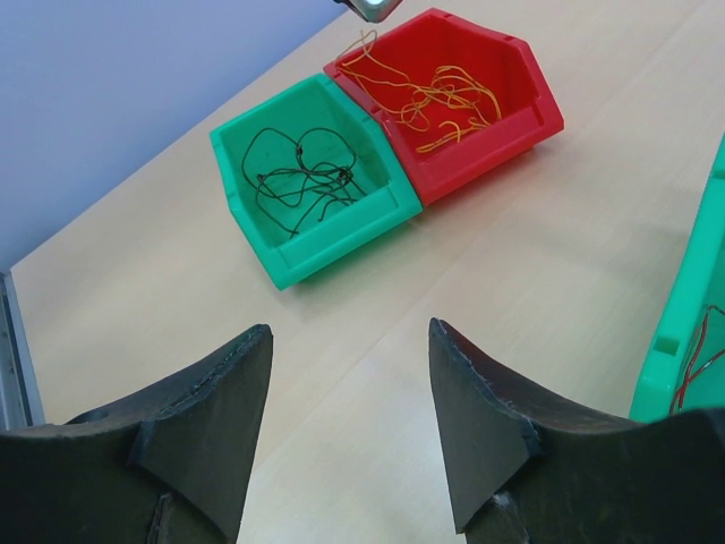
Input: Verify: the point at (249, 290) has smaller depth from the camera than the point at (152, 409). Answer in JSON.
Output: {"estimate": false}
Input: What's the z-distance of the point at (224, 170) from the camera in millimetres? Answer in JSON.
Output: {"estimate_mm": 354}
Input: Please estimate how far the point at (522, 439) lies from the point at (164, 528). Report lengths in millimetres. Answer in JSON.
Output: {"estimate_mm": 58}
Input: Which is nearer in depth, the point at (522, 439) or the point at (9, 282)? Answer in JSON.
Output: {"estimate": "point at (522, 439)"}
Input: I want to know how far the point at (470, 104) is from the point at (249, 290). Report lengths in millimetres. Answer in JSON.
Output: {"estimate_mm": 256}
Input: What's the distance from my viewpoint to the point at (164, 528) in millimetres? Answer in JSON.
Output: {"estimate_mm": 72}
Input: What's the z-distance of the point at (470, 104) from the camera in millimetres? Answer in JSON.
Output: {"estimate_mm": 404}
